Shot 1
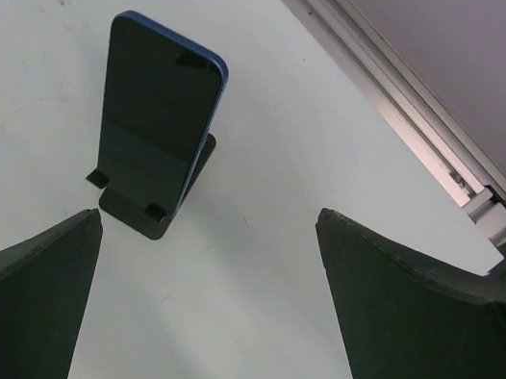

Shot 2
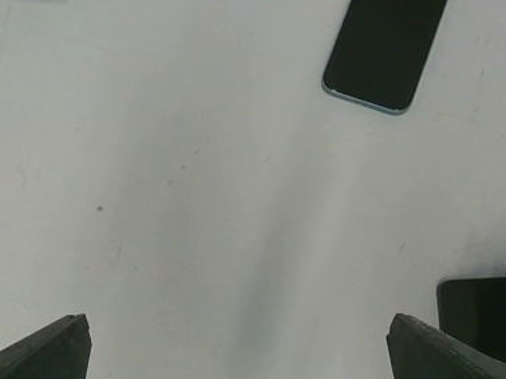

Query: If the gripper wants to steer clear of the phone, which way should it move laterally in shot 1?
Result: right
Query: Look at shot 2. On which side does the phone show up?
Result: right
